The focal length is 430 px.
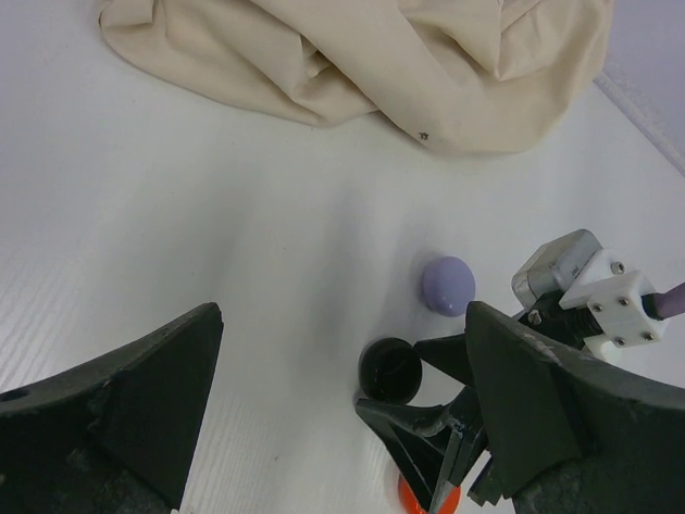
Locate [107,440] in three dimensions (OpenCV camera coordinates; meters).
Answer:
(-0.043, 0.033, 0.077)

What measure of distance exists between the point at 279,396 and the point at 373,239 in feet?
0.43

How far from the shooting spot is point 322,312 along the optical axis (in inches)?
11.50

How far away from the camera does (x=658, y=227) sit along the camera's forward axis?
22.81 inches

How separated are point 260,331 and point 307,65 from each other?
17.7 cm

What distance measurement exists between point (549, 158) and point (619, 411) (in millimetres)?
461

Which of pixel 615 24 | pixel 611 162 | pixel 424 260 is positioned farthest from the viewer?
pixel 611 162

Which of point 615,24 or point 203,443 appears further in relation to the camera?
point 615,24

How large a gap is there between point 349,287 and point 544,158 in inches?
11.63

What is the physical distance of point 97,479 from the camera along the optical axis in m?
0.07

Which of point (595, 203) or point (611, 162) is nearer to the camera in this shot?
point (595, 203)

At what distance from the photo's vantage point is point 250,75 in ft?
0.91

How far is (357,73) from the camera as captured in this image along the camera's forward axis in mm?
286

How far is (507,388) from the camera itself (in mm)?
110

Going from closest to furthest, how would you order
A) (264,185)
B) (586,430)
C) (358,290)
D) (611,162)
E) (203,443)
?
(586,430), (203,443), (264,185), (358,290), (611,162)

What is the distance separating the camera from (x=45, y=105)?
8.93 inches

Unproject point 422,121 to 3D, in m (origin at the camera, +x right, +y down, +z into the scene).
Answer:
(0.061, -0.104, 0.322)

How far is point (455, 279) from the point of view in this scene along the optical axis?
33.6 cm

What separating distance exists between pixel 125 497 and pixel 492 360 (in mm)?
95

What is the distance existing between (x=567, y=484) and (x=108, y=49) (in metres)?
0.30

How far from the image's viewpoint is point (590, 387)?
7.8 centimetres

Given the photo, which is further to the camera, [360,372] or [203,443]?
[360,372]

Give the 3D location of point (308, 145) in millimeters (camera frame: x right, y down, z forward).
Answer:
(-25, -81, 307)
